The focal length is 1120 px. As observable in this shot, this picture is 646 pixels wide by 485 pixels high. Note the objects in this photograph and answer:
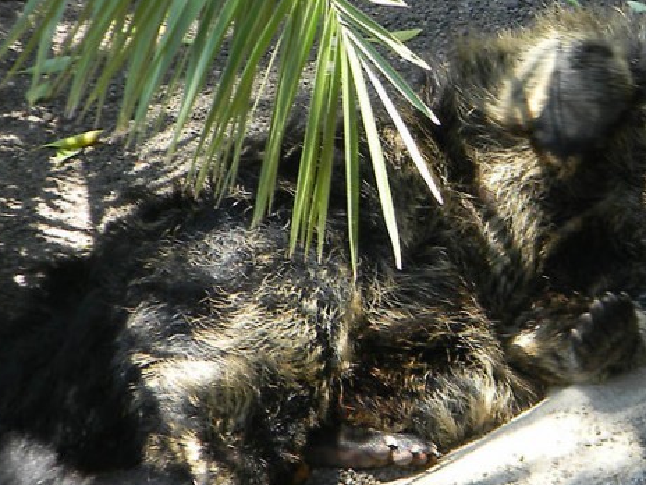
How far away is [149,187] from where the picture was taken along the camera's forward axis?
4.48m

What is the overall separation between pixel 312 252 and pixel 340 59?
59.8 inches

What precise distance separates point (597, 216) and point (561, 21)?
2.65ft

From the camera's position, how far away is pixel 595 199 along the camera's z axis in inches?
150

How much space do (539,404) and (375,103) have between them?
1610 millimetres

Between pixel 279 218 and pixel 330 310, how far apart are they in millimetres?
344

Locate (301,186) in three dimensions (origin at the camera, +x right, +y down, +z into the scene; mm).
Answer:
(-42, -112, 2231)

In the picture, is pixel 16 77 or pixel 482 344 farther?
pixel 16 77

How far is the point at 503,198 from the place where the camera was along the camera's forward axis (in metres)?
3.78

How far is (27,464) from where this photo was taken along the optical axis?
3206 millimetres

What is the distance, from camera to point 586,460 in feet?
9.36

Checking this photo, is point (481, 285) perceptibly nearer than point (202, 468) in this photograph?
No

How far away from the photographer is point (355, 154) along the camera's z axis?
2.26 m

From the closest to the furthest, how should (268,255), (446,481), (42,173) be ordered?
(446,481) → (268,255) → (42,173)

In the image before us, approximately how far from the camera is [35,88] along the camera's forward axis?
77.8 inches

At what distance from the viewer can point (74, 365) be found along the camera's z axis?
3.40 m

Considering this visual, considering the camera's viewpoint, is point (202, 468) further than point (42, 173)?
No

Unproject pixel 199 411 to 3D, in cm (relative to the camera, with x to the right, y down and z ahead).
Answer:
(-35, 48, 328)

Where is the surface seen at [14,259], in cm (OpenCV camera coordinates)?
(-113, 6, 424)

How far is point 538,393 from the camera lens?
3602 mm

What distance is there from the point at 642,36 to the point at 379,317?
4.70ft

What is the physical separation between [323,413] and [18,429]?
2.89 feet

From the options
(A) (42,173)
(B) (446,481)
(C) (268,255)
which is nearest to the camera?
(B) (446,481)
